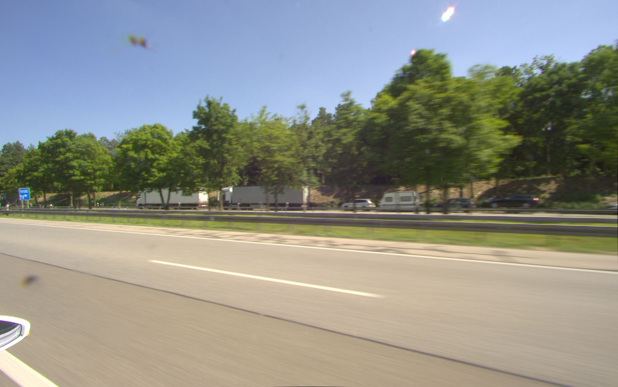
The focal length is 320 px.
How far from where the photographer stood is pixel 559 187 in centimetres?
4648

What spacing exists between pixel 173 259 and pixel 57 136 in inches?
1881

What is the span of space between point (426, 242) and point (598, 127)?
1471 centimetres

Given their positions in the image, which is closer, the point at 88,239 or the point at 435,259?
the point at 435,259

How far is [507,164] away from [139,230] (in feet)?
149

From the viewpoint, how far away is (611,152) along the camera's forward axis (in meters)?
20.7

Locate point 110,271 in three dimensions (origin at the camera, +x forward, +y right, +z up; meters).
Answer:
(6.79, -4.28, -1.48)

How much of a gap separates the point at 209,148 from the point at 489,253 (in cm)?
2809

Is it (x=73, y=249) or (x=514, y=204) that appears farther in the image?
(x=514, y=204)

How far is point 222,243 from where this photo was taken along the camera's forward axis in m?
11.3

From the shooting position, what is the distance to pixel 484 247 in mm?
10111

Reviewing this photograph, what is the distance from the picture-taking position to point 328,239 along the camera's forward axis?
12145 millimetres

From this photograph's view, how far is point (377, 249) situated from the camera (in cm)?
967

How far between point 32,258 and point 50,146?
44578 mm

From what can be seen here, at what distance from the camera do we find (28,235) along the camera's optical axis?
14.0 metres

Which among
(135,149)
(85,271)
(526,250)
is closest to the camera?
(85,271)

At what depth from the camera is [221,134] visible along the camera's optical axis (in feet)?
106

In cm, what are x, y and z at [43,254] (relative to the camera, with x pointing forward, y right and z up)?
(893, -751, -149)

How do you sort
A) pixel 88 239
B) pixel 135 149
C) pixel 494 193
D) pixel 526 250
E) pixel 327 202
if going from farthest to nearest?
pixel 327 202
pixel 494 193
pixel 135 149
pixel 88 239
pixel 526 250

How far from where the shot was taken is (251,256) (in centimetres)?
857

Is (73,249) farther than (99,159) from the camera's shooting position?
No

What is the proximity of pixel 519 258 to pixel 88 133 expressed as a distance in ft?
181

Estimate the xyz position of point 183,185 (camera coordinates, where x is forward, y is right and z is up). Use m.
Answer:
(43.43, -17.29, 1.84)
